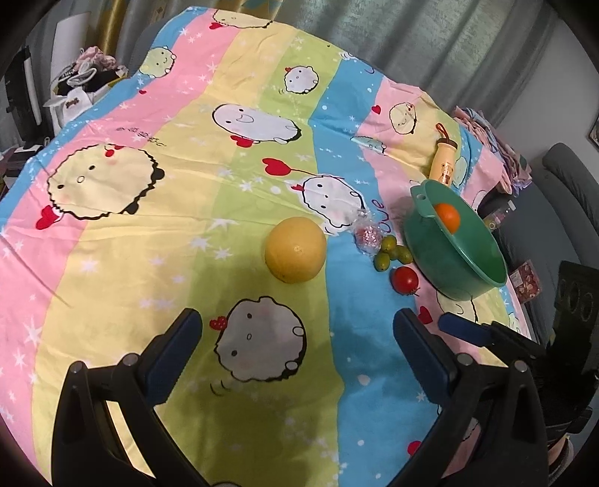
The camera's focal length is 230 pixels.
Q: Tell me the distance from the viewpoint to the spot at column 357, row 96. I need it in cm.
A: Estimated at 45.2cm.
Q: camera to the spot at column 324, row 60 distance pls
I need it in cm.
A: Around 40.1cm.
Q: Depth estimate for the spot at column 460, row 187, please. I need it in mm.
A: Depth: 638mm.
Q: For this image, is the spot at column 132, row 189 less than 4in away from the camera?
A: No.
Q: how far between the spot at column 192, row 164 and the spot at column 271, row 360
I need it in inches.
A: My estimate is 9.0in.
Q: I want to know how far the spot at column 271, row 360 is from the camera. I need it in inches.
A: Somewhere near 6.0in.
